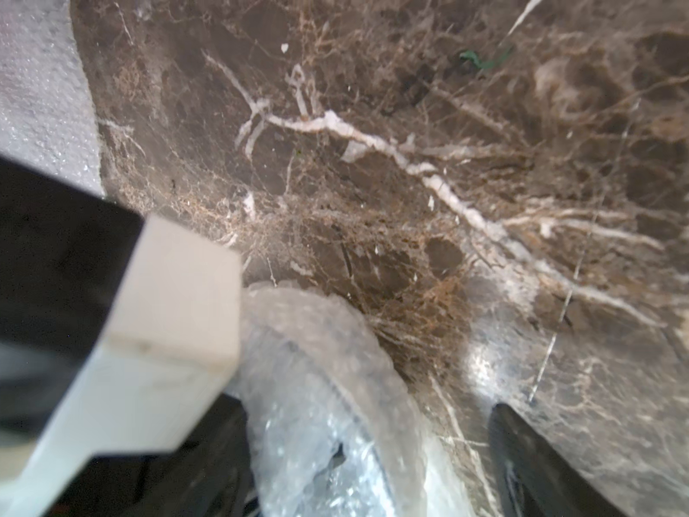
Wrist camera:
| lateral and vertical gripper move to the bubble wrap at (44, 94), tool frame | 27.7 cm to the left, then 9.4 cm up. |
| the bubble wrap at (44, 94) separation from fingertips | 35.9 cm. |
